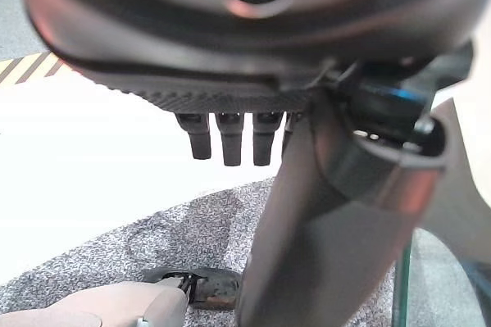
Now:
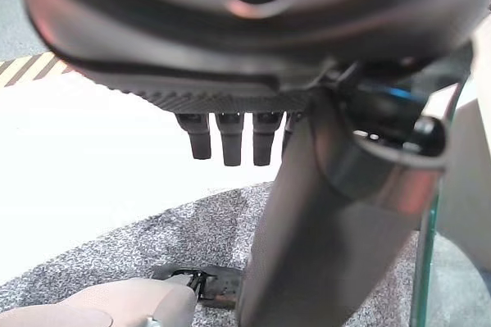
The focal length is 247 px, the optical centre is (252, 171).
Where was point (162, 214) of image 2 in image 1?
[151, 217]
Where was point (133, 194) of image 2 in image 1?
[120, 198]
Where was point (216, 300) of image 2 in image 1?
[208, 302]
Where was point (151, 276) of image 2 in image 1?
[141, 280]
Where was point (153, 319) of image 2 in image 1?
[144, 319]
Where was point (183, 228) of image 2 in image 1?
[173, 230]
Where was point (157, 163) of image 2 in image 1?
[145, 166]
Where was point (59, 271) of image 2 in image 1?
[46, 279]
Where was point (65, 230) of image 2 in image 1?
[51, 237]
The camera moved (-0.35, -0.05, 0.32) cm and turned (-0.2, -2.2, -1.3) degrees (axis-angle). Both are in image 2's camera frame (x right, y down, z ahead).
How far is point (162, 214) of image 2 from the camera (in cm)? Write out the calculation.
In image 1: (151, 217)
Lens distortion: small
With the camera's turn undone = (151, 217) rotated by (0.2, 2.2, 1.3) degrees = (161, 213)
Parallax in x = 161 − 162 = -1 px, too small to triangulate
Estimated depth ≈ 47.6 cm
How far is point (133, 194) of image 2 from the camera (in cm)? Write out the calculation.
In image 1: (120, 198)
Lens distortion: small
With the camera's turn undone = (120, 198) rotated by (0.2, 2.2, 1.3) degrees = (131, 194)
Parallax in x = 131 − 133 = -2 px, too small to triangulate
Estimated depth ≈ 48.1 cm
